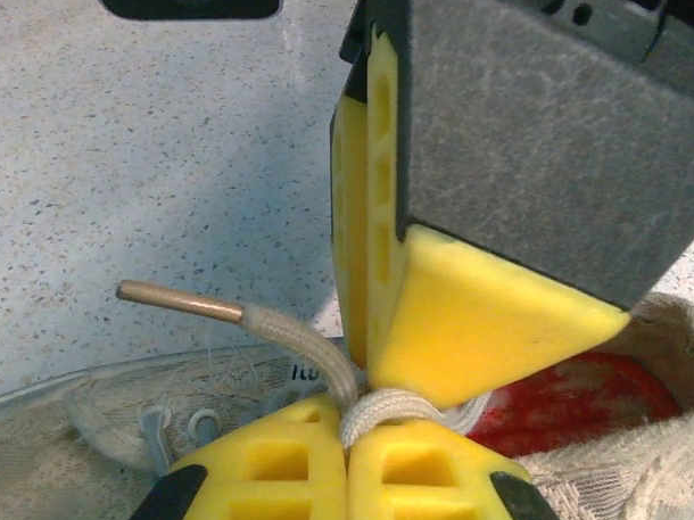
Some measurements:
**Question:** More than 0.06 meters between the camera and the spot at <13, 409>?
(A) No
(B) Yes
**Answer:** (B) Yes

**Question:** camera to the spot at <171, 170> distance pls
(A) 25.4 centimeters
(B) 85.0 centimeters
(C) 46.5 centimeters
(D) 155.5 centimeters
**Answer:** (A) 25.4 centimeters

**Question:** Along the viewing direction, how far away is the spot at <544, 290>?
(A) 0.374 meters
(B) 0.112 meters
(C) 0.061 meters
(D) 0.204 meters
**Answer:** (C) 0.061 meters

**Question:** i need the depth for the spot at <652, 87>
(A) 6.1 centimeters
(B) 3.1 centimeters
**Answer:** (A) 6.1 centimeters

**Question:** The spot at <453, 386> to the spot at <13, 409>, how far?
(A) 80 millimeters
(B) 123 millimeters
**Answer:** (B) 123 millimeters

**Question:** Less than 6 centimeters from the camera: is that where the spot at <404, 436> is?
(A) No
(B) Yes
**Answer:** (A) No

